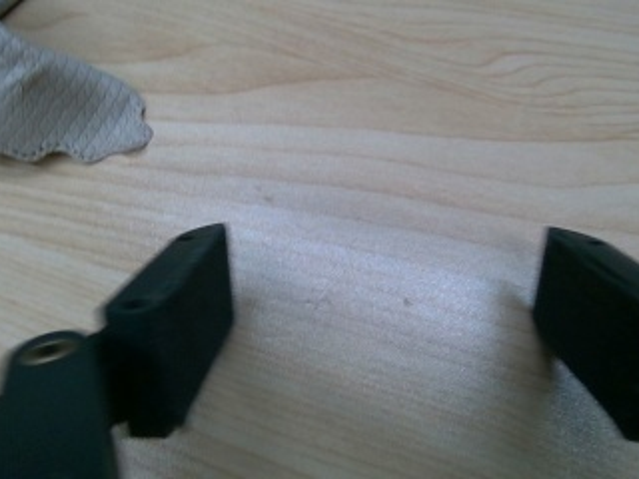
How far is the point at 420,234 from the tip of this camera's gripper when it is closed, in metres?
0.01

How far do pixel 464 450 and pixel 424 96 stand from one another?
0.10m

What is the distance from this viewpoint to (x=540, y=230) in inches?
4.35

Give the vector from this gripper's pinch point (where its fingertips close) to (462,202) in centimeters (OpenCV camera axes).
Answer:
(2.2, -1.7, 0.4)

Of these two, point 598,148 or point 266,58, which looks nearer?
point 598,148

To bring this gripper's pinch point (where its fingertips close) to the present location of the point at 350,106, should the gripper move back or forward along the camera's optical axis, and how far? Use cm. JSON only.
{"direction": "forward", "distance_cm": 2.3}

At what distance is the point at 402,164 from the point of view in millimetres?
123

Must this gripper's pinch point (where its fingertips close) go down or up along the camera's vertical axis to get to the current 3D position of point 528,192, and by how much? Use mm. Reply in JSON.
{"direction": "up", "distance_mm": 19}

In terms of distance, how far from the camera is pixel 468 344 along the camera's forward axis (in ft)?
0.32

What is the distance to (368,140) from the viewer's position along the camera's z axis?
0.13m

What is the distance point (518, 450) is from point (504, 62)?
0.12 metres

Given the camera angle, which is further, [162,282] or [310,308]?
[310,308]

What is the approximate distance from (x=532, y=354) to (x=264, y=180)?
81mm

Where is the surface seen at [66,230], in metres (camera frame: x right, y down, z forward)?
(-0.066, -0.002, 0.118)

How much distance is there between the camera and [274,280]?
0.355ft

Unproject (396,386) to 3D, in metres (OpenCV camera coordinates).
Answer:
(0.017, 0.032, 0.095)

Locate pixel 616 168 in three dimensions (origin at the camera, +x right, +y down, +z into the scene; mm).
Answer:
(85, -20, 119)

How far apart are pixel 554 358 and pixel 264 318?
6.7cm

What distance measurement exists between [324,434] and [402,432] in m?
0.02

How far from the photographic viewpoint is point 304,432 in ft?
0.30

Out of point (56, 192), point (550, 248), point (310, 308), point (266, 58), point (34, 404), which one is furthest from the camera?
point (266, 58)

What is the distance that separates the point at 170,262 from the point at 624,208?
115mm

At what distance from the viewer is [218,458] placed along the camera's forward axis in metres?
0.09

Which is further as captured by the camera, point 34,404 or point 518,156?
point 518,156

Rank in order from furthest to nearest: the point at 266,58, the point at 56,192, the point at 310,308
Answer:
1. the point at 266,58
2. the point at 56,192
3. the point at 310,308

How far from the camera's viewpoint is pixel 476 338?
0.10m

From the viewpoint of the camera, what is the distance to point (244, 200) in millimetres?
120
